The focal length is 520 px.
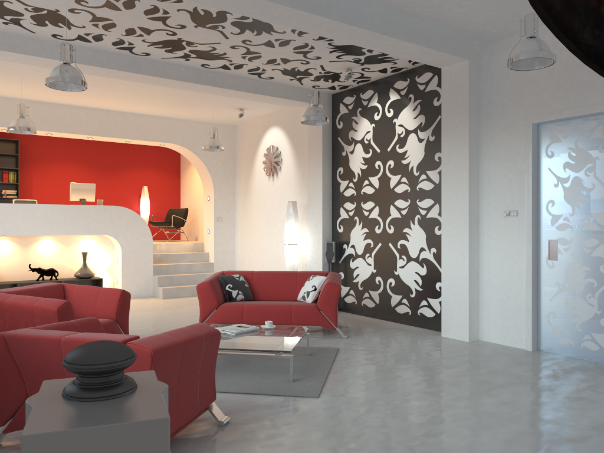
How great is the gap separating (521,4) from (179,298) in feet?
24.4

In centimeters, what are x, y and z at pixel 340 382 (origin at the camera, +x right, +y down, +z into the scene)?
(33, 135, 453)

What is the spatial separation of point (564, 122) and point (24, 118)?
7015 mm

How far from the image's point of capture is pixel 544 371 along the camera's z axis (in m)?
4.89

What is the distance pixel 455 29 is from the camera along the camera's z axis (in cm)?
569

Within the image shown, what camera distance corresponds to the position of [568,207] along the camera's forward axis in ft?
17.9

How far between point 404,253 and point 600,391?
10.7 ft

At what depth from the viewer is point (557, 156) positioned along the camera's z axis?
5.56 meters

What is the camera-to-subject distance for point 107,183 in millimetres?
12568

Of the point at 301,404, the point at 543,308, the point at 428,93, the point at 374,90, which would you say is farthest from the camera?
the point at 374,90

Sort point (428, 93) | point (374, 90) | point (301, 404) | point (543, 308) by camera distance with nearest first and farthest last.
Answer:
point (301, 404) → point (543, 308) → point (428, 93) → point (374, 90)

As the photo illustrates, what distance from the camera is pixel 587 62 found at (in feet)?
1.39

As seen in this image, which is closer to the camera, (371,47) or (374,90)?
(371,47)

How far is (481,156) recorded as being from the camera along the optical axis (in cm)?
621

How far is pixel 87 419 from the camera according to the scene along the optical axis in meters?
0.65

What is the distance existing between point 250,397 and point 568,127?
13.8ft

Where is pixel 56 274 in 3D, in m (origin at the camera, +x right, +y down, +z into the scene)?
(-4.49, 0.88, 9.57)

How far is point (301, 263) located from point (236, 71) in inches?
139

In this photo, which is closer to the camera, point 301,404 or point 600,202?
point 301,404

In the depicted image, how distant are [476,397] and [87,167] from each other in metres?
10.8

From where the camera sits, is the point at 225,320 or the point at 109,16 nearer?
the point at 109,16

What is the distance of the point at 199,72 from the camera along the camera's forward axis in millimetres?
7163

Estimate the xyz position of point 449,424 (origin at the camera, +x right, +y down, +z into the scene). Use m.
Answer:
(1.01, 1.35, 3.57)
